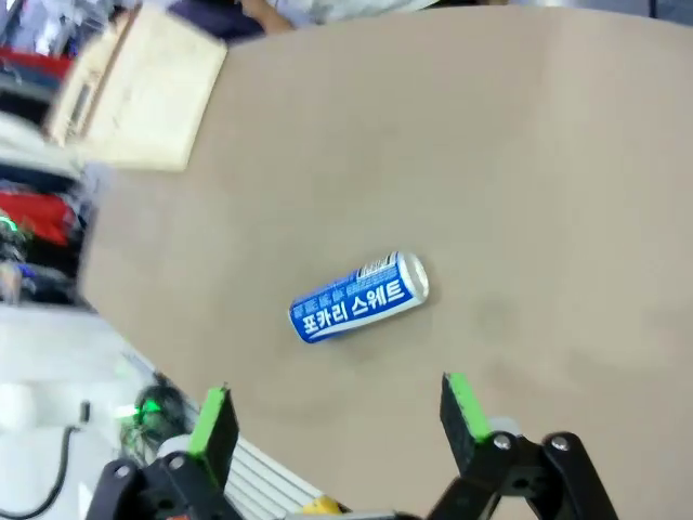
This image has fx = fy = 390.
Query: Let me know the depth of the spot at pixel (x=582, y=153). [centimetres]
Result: Approximately 29.7 centimetres
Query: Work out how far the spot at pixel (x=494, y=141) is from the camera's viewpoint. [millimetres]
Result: Approximately 346 millimetres
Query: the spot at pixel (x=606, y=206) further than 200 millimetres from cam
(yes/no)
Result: Yes
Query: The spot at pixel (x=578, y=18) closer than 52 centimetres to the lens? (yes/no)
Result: Yes
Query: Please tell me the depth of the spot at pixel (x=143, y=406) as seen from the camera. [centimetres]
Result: Approximately 77.3 centimetres
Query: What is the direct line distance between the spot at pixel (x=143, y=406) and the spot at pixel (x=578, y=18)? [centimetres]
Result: Approximately 103.9 centimetres
